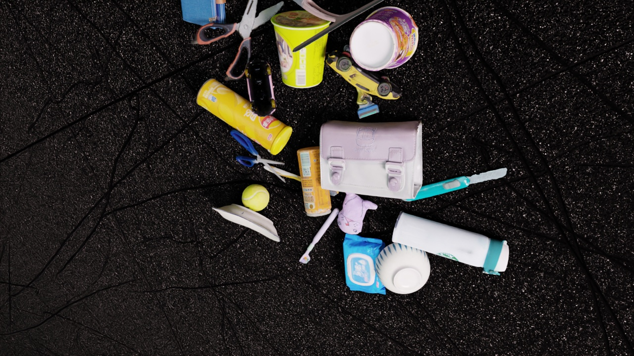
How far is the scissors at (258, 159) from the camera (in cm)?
103.2
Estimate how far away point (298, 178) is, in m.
1.033
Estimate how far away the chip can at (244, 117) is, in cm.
100.0
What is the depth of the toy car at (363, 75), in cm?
83.8
